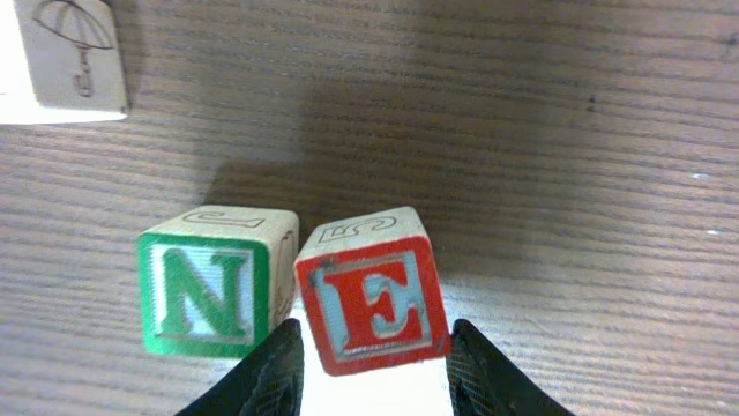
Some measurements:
**Question:** From the jaws, how far left or right is the umbrella drawing at (75,23)? No need to be exact. Say it as you would aloud.
**Answer:** Left by seven centimetres

**Question:** Point the gripper at the umbrella drawing at (75,23): going by the camera picture, up or down?
**Answer:** Up

